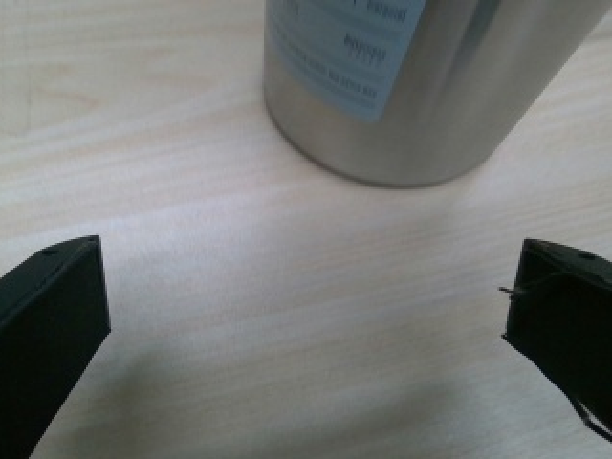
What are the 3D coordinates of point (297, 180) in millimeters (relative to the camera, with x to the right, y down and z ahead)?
(-3, -16, 136)

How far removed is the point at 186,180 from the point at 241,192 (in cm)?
1.9

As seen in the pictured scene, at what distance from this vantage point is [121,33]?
0.529 feet

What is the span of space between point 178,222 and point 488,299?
0.09 metres

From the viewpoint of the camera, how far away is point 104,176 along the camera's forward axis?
12.9 cm

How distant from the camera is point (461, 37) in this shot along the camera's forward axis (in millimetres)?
94

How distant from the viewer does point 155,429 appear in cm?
9.8

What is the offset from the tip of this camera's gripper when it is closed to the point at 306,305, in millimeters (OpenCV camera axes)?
(1, 14, 3)

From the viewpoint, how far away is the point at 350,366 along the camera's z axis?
0.11m

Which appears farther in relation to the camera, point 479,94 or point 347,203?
point 347,203

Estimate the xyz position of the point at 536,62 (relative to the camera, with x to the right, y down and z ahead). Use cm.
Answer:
(5.6, -4.1, 10.7)

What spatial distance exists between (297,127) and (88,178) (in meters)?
0.07

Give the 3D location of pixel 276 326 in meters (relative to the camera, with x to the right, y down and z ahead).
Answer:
(-0.008, 0.026, 0.113)

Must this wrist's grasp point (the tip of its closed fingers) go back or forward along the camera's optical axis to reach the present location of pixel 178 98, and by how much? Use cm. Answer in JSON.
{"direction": "forward", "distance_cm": 3.4}

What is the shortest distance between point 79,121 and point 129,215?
0.04m

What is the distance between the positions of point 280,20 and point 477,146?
0.07m

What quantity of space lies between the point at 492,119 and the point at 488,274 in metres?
0.04

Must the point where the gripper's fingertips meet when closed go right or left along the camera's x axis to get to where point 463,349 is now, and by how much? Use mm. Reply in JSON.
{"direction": "right", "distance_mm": 43}

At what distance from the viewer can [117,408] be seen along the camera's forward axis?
9.9 centimetres

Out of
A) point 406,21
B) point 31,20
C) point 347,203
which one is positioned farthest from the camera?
point 31,20

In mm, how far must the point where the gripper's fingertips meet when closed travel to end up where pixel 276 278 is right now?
12

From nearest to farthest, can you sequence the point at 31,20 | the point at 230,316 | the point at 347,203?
the point at 230,316
the point at 347,203
the point at 31,20

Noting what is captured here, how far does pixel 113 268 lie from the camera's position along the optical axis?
0.12m

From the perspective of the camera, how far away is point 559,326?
3.15 inches

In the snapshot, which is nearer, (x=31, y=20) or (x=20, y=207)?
(x=20, y=207)

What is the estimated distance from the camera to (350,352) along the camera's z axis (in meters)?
0.11
